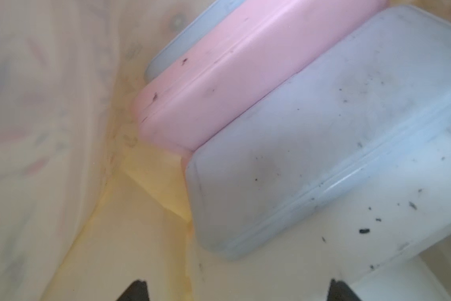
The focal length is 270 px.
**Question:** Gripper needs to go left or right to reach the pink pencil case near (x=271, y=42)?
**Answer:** right

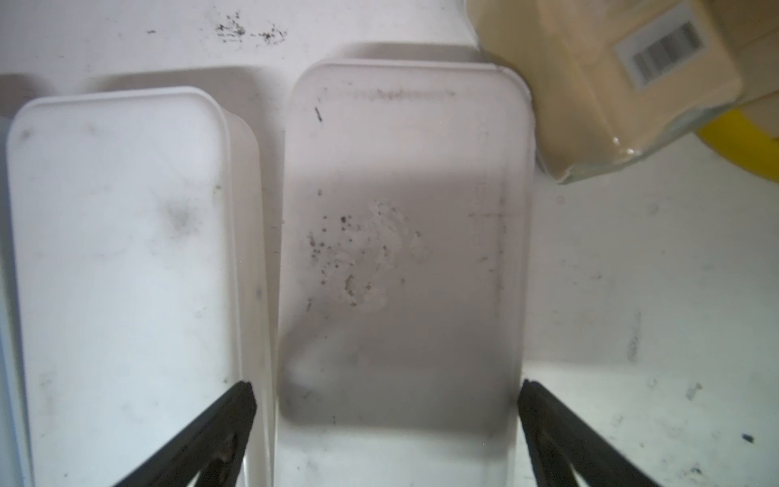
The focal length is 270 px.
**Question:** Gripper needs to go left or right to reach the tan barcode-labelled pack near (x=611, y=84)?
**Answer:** right

